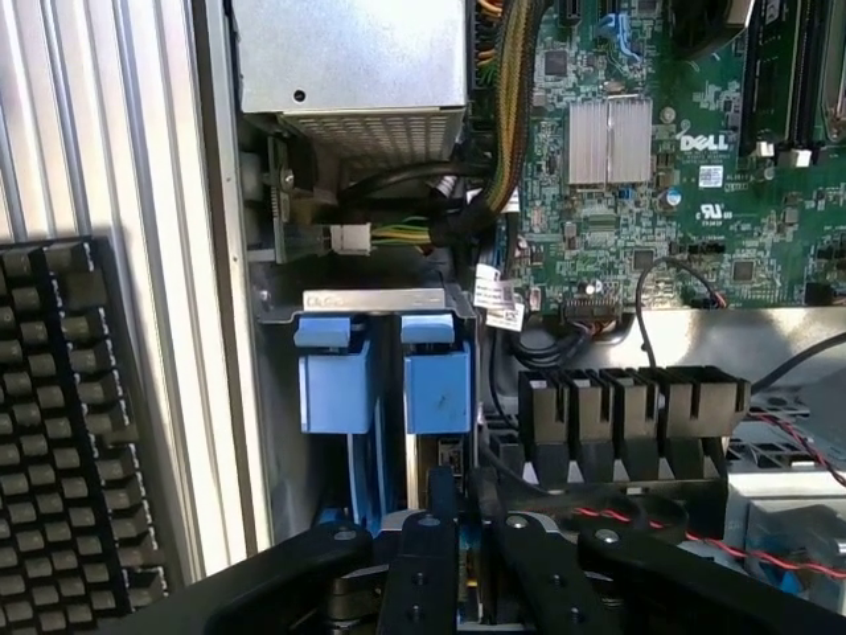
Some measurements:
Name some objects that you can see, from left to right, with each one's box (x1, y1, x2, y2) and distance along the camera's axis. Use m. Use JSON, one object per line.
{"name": "black keyboard", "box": [0, 238, 171, 634], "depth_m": 0.318}
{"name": "silver heat sink", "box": [231, 0, 468, 172], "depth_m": 0.142}
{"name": "yellow black cable bundle", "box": [430, 0, 550, 246], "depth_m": 0.200}
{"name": "green motherboard", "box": [512, 0, 846, 312], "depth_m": 0.294}
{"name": "silver heat sink", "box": [567, 98, 653, 185], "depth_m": 0.277}
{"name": "black RAM slot", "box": [740, 4, 763, 156], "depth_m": 0.278}

